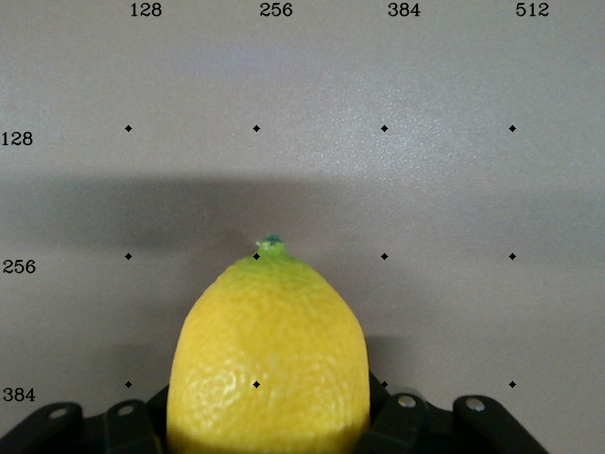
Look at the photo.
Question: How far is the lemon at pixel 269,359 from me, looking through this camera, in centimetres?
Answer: 9.2

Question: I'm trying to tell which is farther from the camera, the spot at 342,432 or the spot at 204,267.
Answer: spot at 204,267

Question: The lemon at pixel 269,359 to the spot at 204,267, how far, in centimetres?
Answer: 7.1

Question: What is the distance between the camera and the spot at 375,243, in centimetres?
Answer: 15.3

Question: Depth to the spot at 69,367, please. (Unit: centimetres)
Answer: 15.7

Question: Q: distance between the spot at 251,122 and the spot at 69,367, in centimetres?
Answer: 13.1

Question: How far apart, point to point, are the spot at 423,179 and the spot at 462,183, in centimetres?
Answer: 1.7

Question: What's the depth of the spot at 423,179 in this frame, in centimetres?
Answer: 14.9

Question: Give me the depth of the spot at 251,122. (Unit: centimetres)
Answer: 14.5

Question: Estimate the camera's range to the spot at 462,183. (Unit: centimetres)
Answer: 15.0

